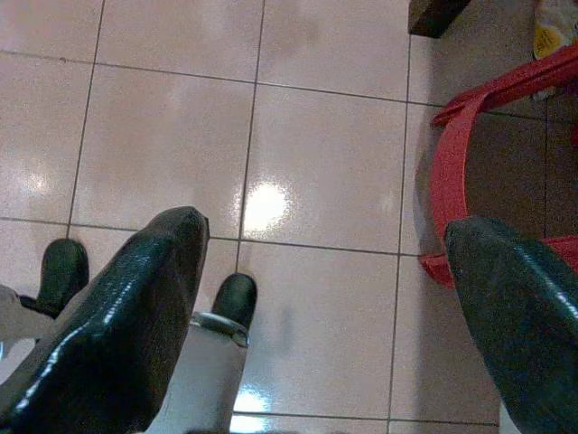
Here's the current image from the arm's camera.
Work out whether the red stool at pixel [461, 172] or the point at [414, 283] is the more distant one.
point at [414, 283]
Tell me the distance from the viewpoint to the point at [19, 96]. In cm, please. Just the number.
62.3
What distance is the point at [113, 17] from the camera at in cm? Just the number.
65.5
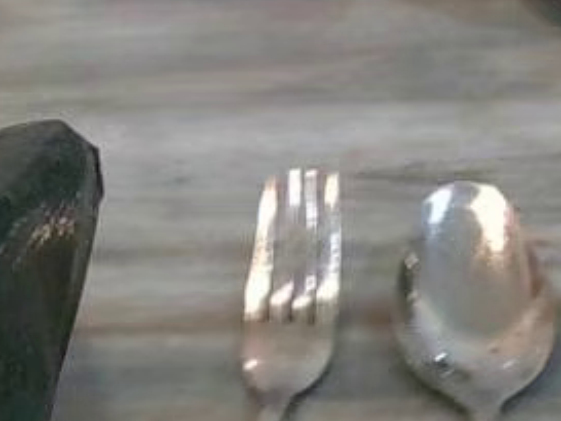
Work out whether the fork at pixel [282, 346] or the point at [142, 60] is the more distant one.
point at [142, 60]
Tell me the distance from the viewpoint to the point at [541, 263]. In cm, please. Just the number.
24.6
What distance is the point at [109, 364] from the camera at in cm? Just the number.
22.4
